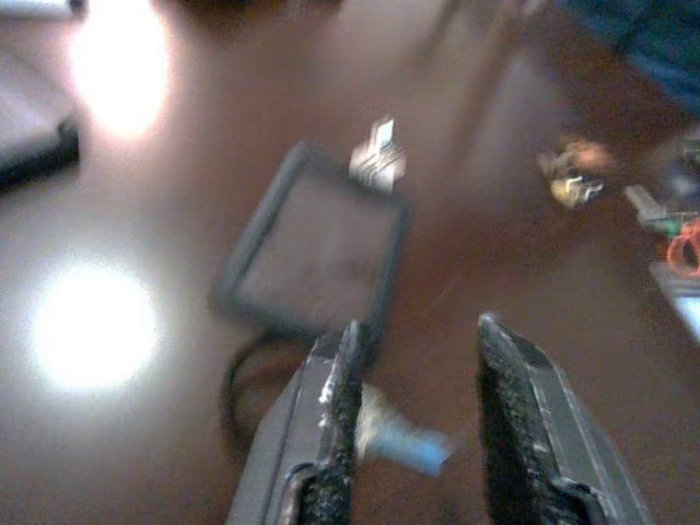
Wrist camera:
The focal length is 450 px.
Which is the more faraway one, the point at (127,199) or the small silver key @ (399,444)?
The point at (127,199).
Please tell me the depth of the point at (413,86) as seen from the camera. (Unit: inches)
It's roughly 12.1 inches from the lens.
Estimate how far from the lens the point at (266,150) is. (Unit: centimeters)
About 20.4 centimeters.
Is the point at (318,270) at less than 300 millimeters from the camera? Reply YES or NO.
YES
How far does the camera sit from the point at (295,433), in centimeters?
The point at (295,433) sits about 7.1 centimeters away.
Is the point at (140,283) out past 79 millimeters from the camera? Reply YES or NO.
YES
